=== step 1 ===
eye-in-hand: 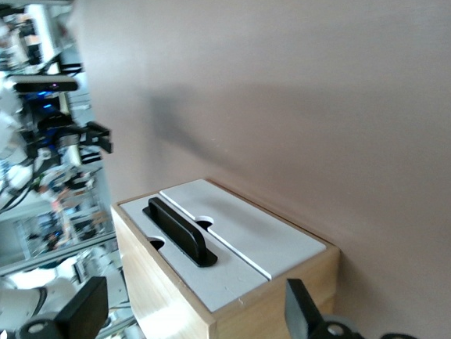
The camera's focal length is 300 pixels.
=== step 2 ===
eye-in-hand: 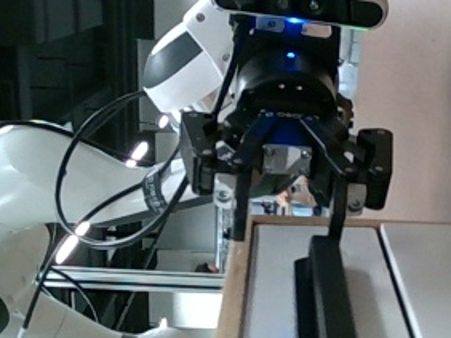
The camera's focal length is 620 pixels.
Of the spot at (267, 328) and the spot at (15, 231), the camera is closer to the spot at (267, 328).
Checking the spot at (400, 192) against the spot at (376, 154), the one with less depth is the spot at (376, 154).
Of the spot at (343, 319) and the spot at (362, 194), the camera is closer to the spot at (343, 319).
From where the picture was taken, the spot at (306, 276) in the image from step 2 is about 32.0 centimeters away.
